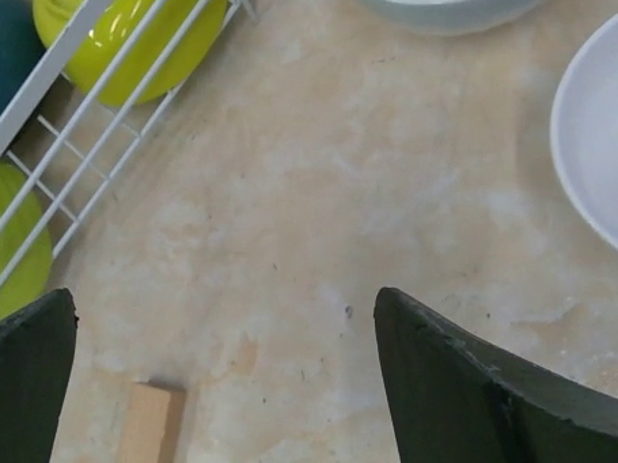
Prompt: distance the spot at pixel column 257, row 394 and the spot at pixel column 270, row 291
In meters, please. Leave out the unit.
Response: 0.051

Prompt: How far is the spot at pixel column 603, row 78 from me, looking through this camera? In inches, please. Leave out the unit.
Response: 9.2

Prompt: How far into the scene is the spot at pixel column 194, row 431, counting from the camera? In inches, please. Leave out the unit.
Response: 11.5

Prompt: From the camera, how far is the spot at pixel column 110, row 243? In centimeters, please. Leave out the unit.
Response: 33.4

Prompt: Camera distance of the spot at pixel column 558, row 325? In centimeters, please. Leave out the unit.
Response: 25.3

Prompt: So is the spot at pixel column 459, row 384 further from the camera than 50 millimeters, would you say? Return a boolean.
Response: true

